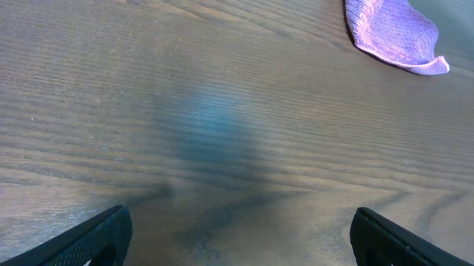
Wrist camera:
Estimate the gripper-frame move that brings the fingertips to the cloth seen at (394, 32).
8.6 in to the right; 2.1 in up; 11.5 in forward

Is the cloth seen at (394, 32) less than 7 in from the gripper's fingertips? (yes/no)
no

